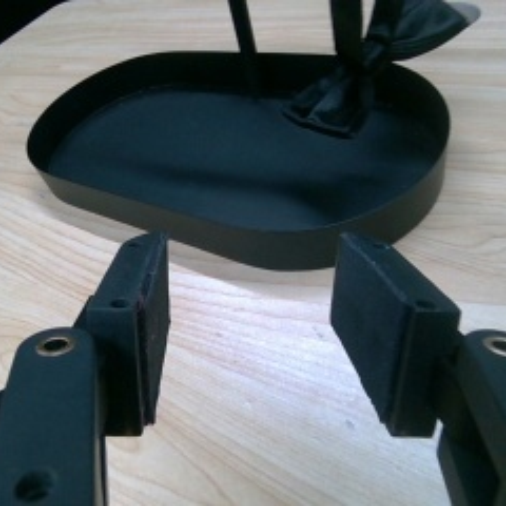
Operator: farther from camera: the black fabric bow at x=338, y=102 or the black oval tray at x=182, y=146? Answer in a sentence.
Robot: The more distant is the black oval tray.
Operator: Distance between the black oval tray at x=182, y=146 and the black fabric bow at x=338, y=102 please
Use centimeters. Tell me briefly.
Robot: Somewhere around 12.9 cm.
